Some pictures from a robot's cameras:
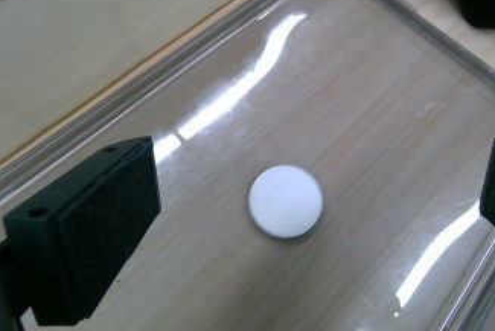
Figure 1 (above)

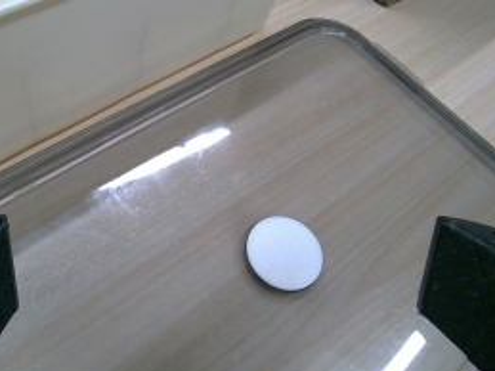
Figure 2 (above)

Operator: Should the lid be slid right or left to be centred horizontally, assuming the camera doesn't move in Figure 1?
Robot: Left
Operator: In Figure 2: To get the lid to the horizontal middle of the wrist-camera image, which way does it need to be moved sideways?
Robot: Right
